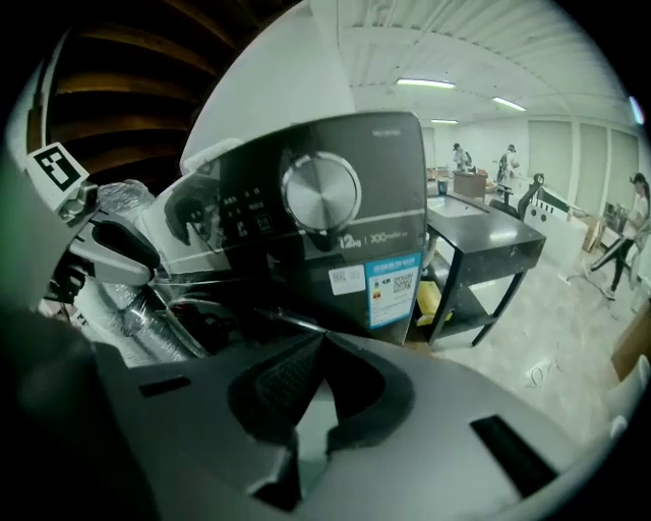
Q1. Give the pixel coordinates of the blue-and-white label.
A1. column 394, row 291

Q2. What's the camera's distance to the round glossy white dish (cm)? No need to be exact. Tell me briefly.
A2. I don't see the round glossy white dish anywhere in the frame.

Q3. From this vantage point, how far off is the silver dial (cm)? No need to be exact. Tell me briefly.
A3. The camera is separated from the silver dial by 12cm.

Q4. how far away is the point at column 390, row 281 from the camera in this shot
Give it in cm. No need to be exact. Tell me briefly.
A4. The point at column 390, row 281 lies at roughly 17cm from the camera.

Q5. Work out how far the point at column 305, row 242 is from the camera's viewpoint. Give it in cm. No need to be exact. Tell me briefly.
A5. The point at column 305, row 242 has a depth from the camera of 15cm.

